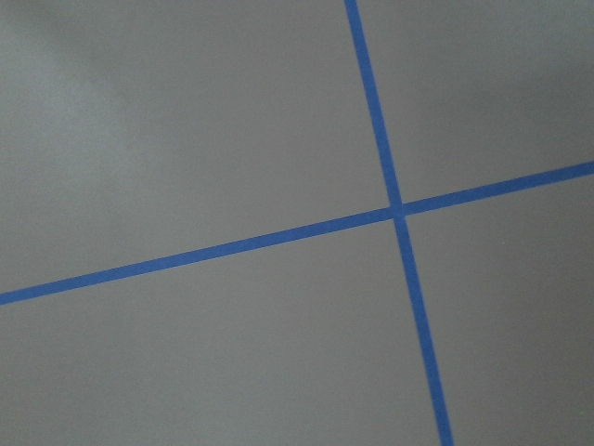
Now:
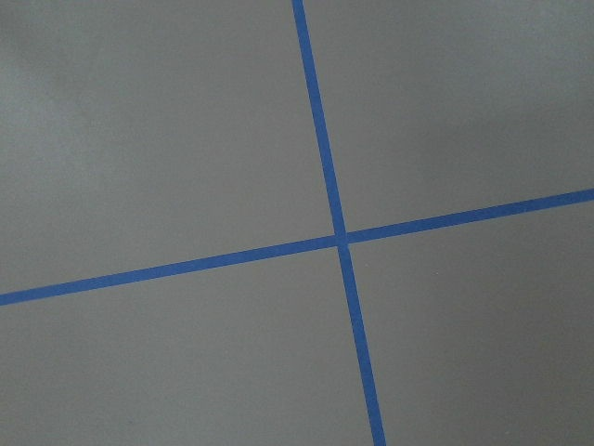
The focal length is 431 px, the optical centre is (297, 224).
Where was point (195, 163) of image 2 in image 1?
[239, 139]
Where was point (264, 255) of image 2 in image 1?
[316, 231]
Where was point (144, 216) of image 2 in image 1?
[189, 197]
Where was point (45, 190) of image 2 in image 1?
[87, 174]
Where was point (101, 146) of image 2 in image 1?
[142, 126]
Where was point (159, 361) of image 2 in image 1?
[212, 345]
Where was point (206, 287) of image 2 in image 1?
[257, 267]
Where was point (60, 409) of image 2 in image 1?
[113, 397]
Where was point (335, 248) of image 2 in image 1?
[391, 221]
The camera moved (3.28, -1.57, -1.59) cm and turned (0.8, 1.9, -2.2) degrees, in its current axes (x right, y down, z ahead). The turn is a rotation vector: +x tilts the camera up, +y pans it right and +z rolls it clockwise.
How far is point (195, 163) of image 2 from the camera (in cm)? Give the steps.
Match in image 1: (239, 139)
Lens distortion: small
Corrected for the turn = (239, 139) rotated by (-0.8, -1.9, 2.2) degrees = (228, 142)
Shift in x = 228 − 195 = 33 px
Pixels from centre = 228 − 297 = -69 px
Depth = (focal length × move right − pixels from centre × move ahead) ÷ shift = (431 × 3.28 − (-69) × (-1.59)) ÷ 33 = (1413.68 − 109.71) ÷ 33 = 1303.97 ÷ 33 = 39.5 cm
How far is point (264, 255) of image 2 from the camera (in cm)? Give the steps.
Match in image 1: (316, 231)
Lens distortion: small
Corrected for the turn = (316, 231) rotated by (-0.8, -1.9, 2.2) degrees = (301, 237)
Shift in x = 301 − 264 = 37 px
Pixels from centre = 301 − 297 = 4 px
Depth = (focal length × move right − pixels from centre × move ahead) ÷ shift = (431 × 3.28 − 4 × (-1.59)) ÷ 37 = (1413.68 − (-6.36)) ÷ 37 = 1420.04 ÷ 37 = 38.4 cm
